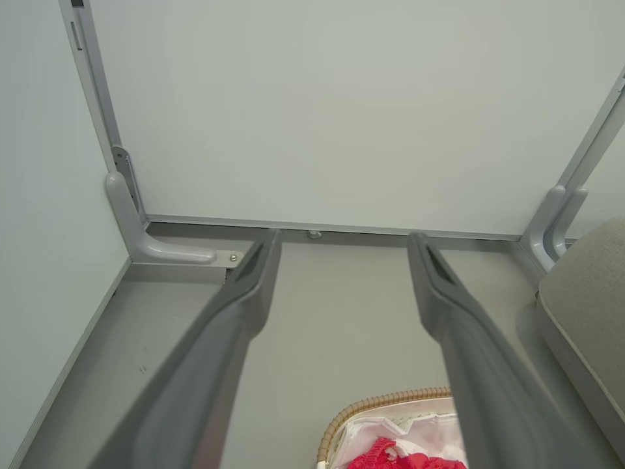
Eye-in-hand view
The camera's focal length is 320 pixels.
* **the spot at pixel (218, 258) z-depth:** 60 cm
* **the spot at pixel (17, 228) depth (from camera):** 33 cm
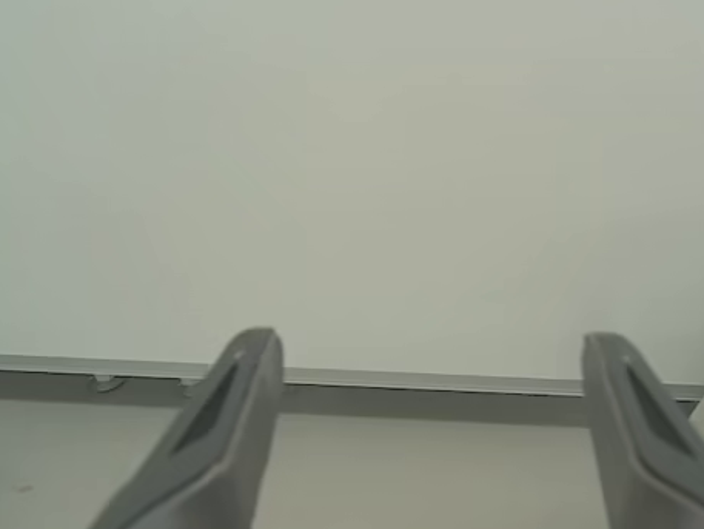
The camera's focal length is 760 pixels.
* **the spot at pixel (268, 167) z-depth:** 61 cm
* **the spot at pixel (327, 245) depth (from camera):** 63 cm
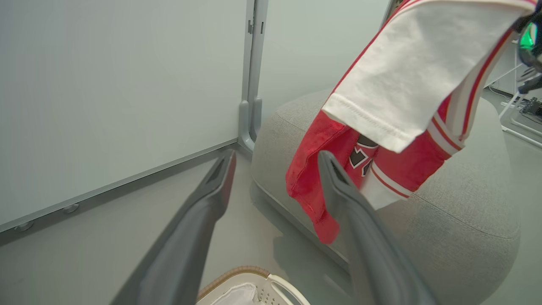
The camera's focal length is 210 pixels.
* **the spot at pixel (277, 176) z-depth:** 49 cm
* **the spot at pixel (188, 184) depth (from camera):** 65 cm
